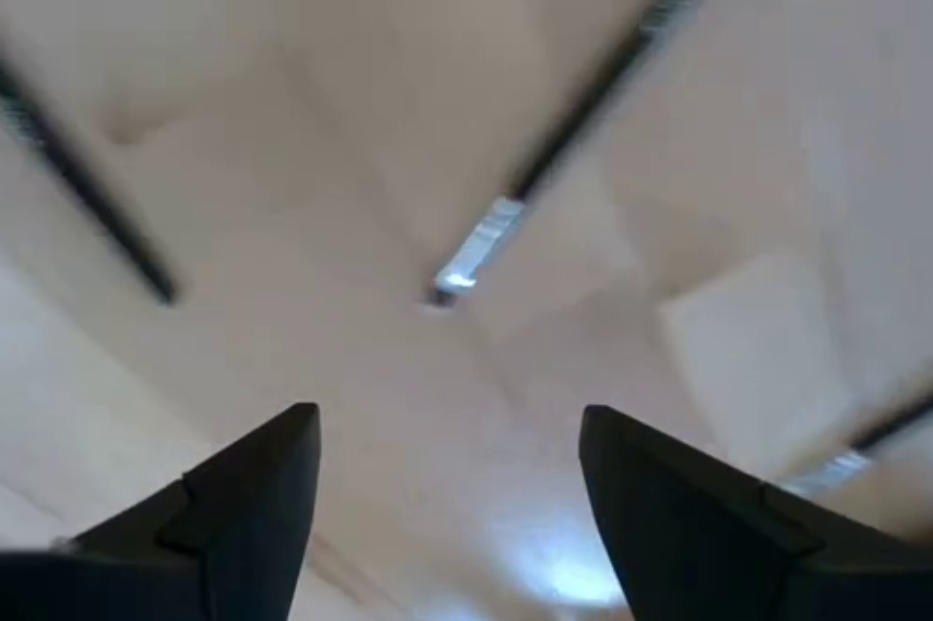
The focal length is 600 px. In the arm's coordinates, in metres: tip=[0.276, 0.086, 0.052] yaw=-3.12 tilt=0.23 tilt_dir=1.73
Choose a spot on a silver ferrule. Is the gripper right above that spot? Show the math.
Silver ferrule: pixel (488, 233)
Where the gripper would land: (431, 262)
Gap right in the picture: about 0.015 m
Gap up in the picture: about 0.009 m
Picture right, in the arm's axes = (cos(yaw), sin(yaw)) = (cos(-3.12), sin(-3.12)) = (-1.000, -0.022)
Picture up, in the arm's axes = (-sin(yaw), cos(yaw)) = (0.022, -1.000)
Move = gap right * picture right + gap up * picture up = 0.015 * (-1.000, -0.022) + 0.009 * (0.022, -1.000) = (-0.015, -0.009) m
Target = tip + move = (0.276, 0.086) + (-0.015, -0.009) = (0.261, 0.077) m
Length of the move = sqrt((-0.015)^2 + (-0.009)^2) = 0.017 m
Lined up (within 0.02 m)? 0.017 < 0.02, so yes
